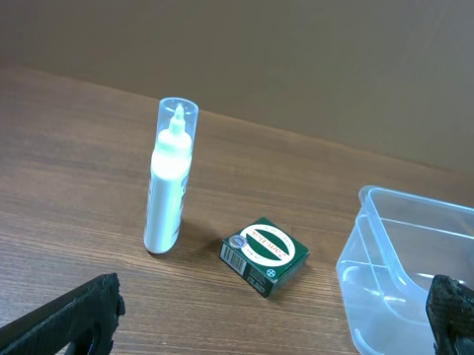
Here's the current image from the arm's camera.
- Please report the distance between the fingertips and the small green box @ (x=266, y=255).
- 20.6cm
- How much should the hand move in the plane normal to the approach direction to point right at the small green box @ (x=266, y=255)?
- 0.9cm left; 12.4cm down
